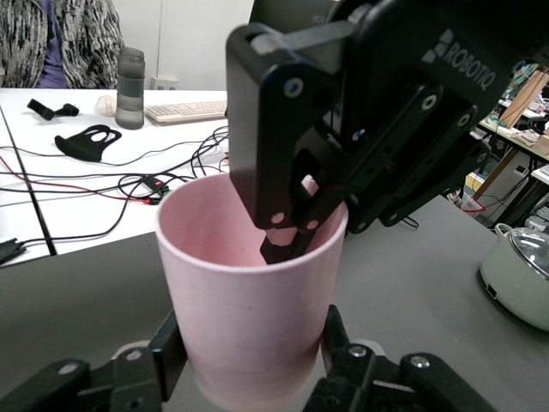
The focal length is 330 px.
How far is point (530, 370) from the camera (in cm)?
68.7
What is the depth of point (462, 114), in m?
0.110
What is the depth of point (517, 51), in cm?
10.4
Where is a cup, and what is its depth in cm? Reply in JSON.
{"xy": [250, 315], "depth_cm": 9.8}
